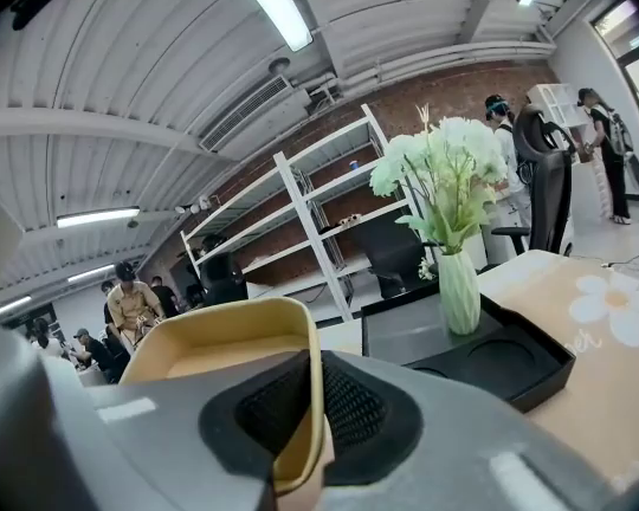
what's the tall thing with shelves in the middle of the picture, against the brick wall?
a white metal shelving unit
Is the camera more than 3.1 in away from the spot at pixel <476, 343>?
yes
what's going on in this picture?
a gripper is holding a yellow tray next to a table with a vase of flowers on a black tray, with people and shelves in the background.
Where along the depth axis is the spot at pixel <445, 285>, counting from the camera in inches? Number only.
8
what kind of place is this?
a large indoor workspace
